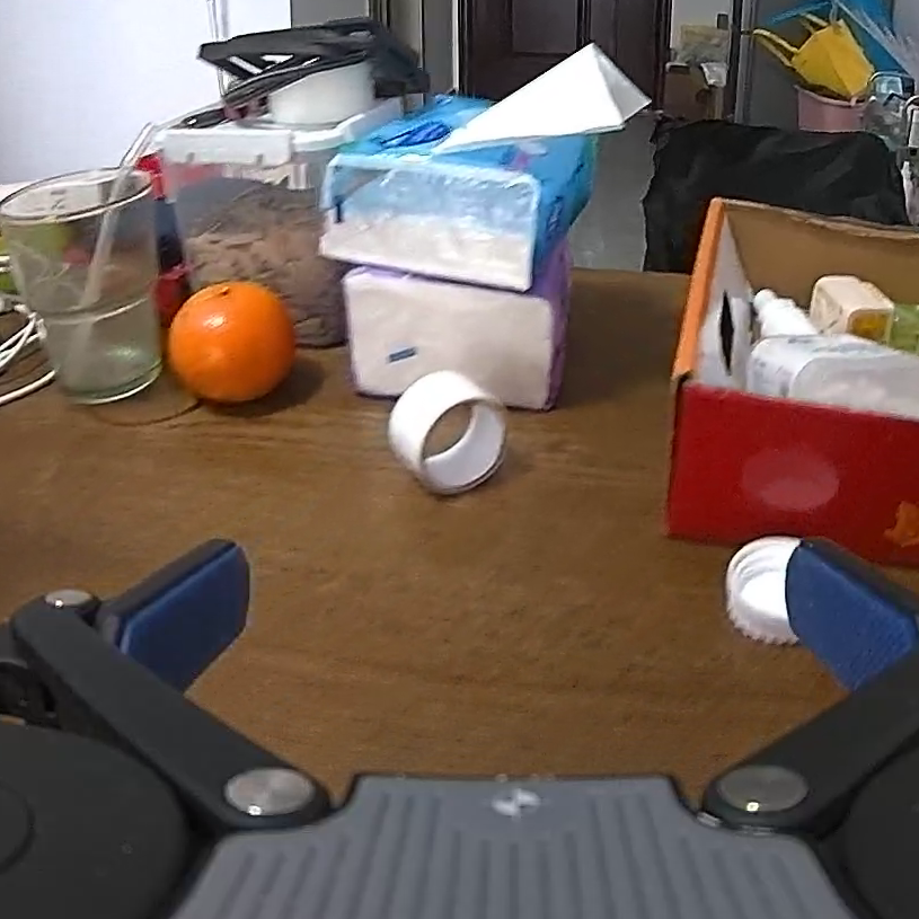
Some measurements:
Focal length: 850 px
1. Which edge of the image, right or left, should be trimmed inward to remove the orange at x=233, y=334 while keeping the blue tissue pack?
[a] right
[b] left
b
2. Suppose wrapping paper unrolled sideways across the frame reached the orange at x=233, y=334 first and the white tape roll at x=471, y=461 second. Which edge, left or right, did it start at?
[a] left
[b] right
a
